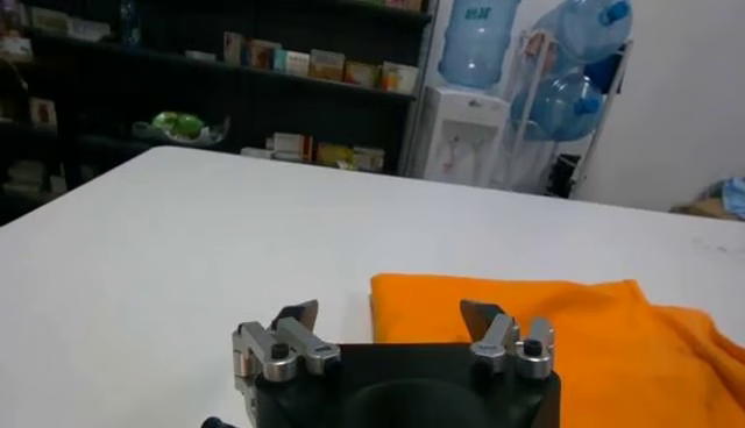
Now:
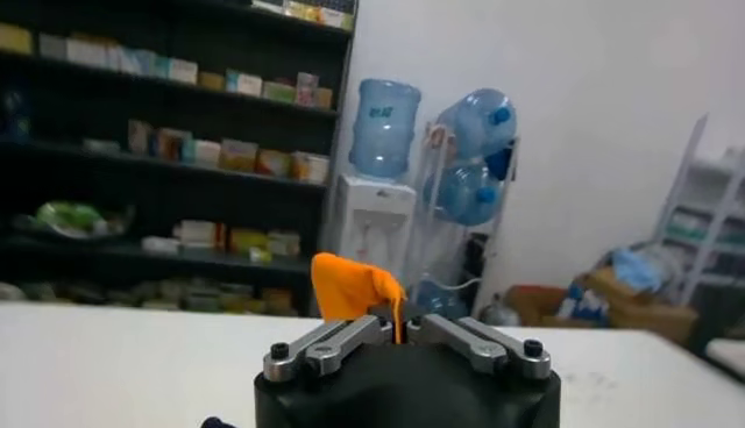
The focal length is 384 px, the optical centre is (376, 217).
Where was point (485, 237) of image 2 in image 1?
[577, 159]
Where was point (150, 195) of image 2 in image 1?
[244, 108]
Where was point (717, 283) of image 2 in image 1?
out of view
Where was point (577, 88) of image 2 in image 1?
out of view
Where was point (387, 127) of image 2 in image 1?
[482, 30]
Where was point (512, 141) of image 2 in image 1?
[624, 46]
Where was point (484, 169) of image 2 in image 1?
[586, 78]
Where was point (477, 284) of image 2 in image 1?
hidden
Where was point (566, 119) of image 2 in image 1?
[688, 23]
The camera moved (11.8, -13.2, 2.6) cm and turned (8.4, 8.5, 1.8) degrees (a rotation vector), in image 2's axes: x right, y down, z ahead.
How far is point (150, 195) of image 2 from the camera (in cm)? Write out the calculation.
In image 1: (244, 108)
Lens distortion: small
Without the rotation = (244, 108) rotated by (-8.4, -8.5, -1.8) degrees = (179, 167)
Disparity in x = 179 - 150 = 29 px
Pixels from centre = 179 - 376 = -197 px
Depth = (focal length * move right - pixels from centre * move ahead) / disparity = (384 * 11.8 - (-197) * 2.6) / 29 = (4531.2 - (-512.2)) / 29 = 5043.4 / 29 = 173.9 cm
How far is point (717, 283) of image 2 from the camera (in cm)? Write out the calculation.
In image 1: out of view, so can't triangulate
Estimated depth ~ 224.8 cm
